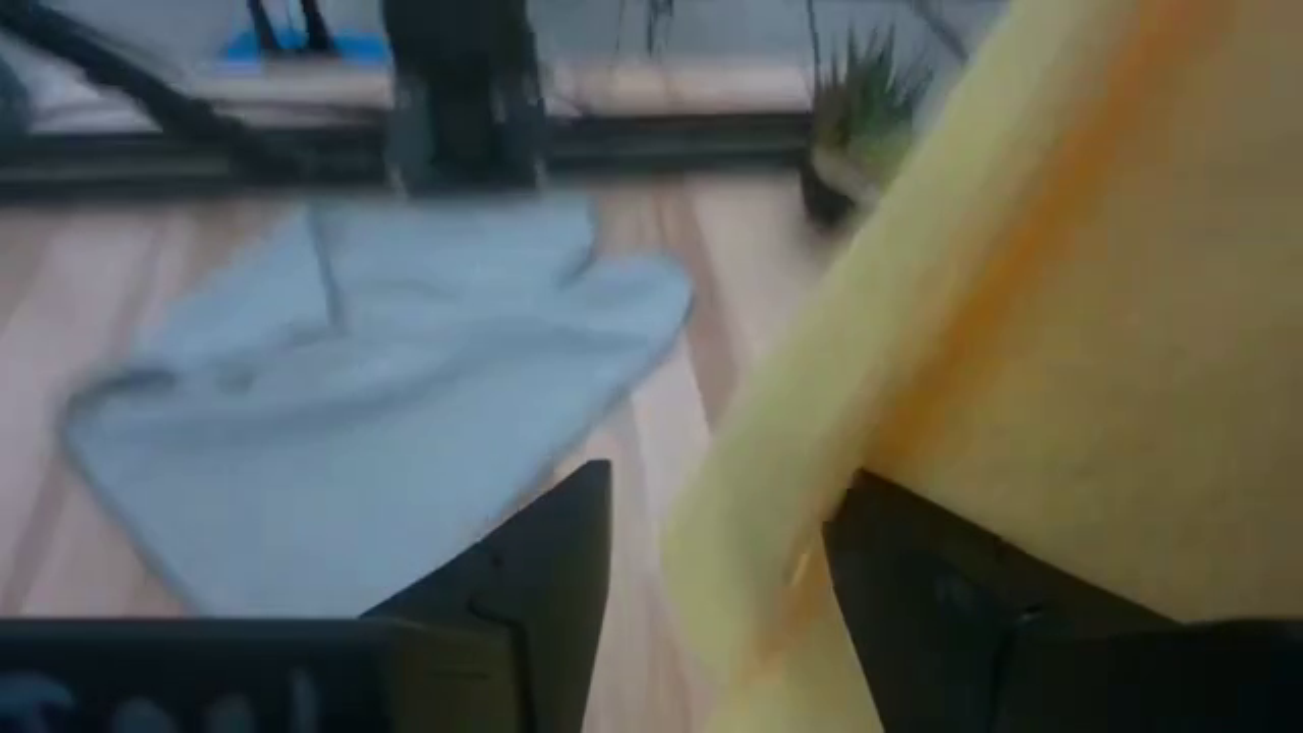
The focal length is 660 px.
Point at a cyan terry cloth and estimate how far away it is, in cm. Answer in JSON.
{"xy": [351, 404], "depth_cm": 39.5}
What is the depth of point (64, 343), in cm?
40.5
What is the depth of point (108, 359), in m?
0.40
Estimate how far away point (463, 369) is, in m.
0.42
